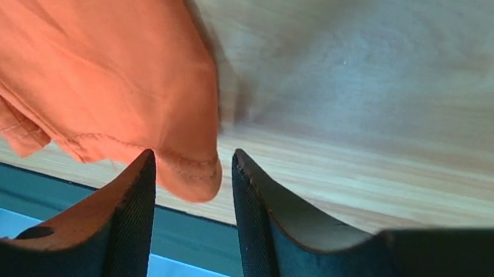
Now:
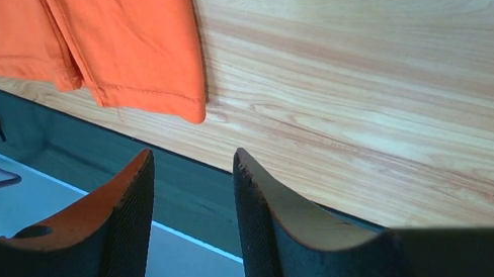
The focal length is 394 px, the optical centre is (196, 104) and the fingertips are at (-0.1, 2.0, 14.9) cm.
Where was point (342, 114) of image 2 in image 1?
[309, 178]
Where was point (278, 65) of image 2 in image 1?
[226, 134]
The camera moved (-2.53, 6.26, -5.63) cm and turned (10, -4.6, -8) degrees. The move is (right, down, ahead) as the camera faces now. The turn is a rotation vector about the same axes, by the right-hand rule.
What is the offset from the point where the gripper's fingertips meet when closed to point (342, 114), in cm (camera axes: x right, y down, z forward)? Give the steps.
Same point in image 1: (309, 178)
Lens distortion: small
Corrected for the turn = (309, 178) rotated by (-10, 4.6, 8) degrees = (334, 274)
Parallax in y = 274 − 114 = 160 px
Pixels from centre = 274 − 104 = 170 px
Depth = (focal length × move down − pixels from centre × move ahead) / parallax = (394 × 6.26 − 170 × (-5.63)) / 160 = (2466.44 − (-957.1)) / 160 = 3423.54 / 160 = 21.4 cm
Right of the camera = (x − centre x) × depth / focal length = (342 − 196) × 21.4 / 394 = 7.9 cm
Down from the camera = (y − centre y) × depth / focal length = (114 − 104) × 21.4 / 394 = 0.5 cm
Offset = (right, down, depth) − fingertips = (7.9, 0.5, 21.4) − (-0.1, 2.0, 14.9) = (8.0, -1.5, 6.5) cm
Between the fingers? no
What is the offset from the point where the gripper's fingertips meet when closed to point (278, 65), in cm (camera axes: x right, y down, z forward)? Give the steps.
Same point in image 1: (226, 134)
Lens distortion: small
Corrected for the turn = (226, 134) rotated by (-10, 4.6, 8) degrees = (250, 212)
Parallax in y = 212 − 65 = 147 px
Pixels from centre = 212 − 104 = 108 px
Depth = (focal length × move down − pixels from centre × move ahead) / parallax = (394 × 6.26 − 108 × (-5.63)) / 147 = (2466.44 − (-608.04)) / 147 = 3074.48 / 147 = 20.9 cm
Right of the camera = (x − centre x) × depth / focal length = (278 − 196) × 20.9 / 394 = 4.3 cm
Down from the camera = (y − centre y) × depth / focal length = (65 − 104) × 20.9 / 394 = -2.1 cm
Offset = (right, down, depth) − fingertips = (4.3, -2.1, 20.9) − (-0.1, 2.0, 14.9) = (4.4, -4.1, 6.0) cm
Between the fingers? no
